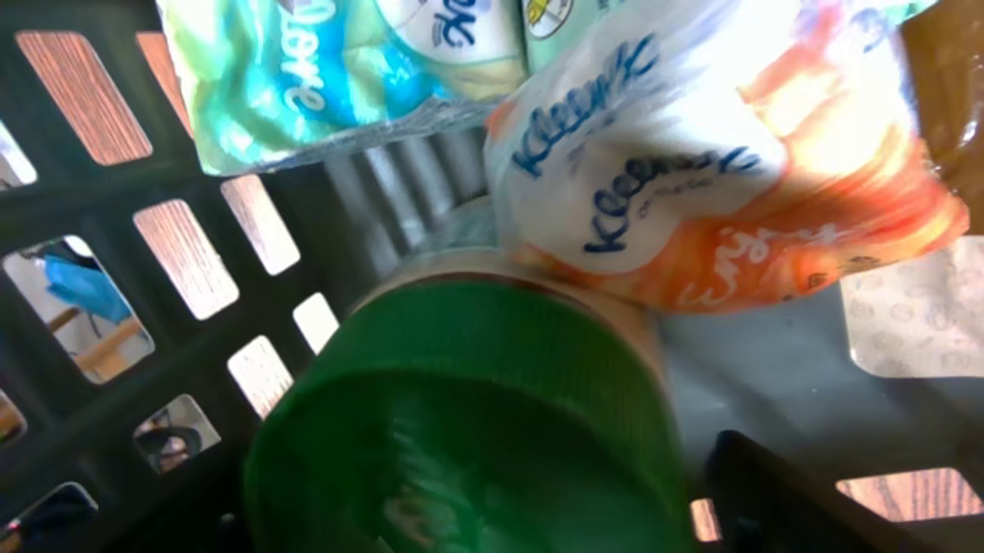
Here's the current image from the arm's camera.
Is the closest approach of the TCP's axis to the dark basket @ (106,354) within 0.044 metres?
No.
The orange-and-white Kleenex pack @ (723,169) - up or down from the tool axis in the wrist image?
Up.
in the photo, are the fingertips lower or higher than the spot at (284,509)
Higher.
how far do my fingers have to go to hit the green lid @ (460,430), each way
Left: 0.00 metres; up: 0.03 metres; back: 0.02 metres.
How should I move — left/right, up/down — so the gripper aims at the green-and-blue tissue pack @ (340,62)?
Left: 0.03 metres; up: 0.07 metres.
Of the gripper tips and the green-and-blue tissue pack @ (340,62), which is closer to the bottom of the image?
The gripper tips.
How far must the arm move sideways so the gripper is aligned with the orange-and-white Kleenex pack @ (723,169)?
Right: 0.03 metres.
